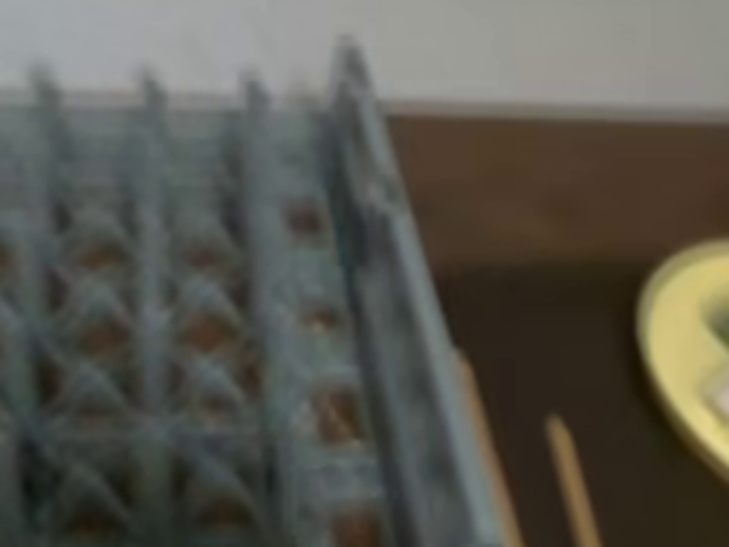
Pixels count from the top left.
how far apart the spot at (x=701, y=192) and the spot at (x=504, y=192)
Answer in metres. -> about 0.14 metres
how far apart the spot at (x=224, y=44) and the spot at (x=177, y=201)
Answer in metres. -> about 0.13 metres
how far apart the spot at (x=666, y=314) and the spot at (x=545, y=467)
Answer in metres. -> about 0.13 metres
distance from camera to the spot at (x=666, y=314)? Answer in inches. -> about 20 inches
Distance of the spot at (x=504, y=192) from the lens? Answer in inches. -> about 24 inches
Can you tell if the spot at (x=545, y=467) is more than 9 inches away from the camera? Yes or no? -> yes
